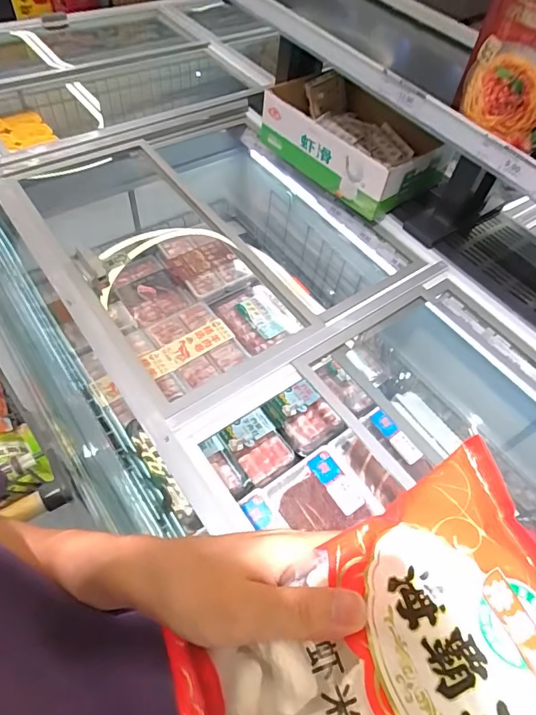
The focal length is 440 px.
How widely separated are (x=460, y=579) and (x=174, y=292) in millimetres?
1064

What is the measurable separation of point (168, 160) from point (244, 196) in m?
0.250

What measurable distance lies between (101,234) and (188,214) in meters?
0.244

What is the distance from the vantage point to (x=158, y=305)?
1.159 metres

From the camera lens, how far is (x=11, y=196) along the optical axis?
91.8cm

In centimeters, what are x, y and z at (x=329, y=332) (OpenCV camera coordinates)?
(11.0, -4.5, 79.1)

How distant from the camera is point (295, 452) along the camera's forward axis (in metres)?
0.964

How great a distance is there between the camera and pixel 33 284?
1055 millimetres

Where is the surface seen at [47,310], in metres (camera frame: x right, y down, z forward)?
(-0.519, -0.111, 1.041)

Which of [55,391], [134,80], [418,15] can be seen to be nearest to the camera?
[55,391]

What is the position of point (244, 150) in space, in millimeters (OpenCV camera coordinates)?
(-64, -560, 1195)

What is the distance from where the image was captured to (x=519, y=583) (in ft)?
0.708

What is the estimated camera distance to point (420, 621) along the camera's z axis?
21.3 cm

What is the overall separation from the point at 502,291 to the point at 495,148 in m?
0.301

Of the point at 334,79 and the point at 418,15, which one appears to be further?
the point at 418,15

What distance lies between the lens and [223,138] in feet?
3.879

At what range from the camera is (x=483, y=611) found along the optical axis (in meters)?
0.208

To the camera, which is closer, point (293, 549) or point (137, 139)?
point (293, 549)

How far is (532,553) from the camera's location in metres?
0.234

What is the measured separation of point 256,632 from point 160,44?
6.459 feet

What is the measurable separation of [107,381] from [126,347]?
0.896ft

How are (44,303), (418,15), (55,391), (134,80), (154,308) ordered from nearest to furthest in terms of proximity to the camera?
(55,391) → (44,303) → (154,308) → (418,15) → (134,80)

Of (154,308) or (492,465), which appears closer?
(492,465)
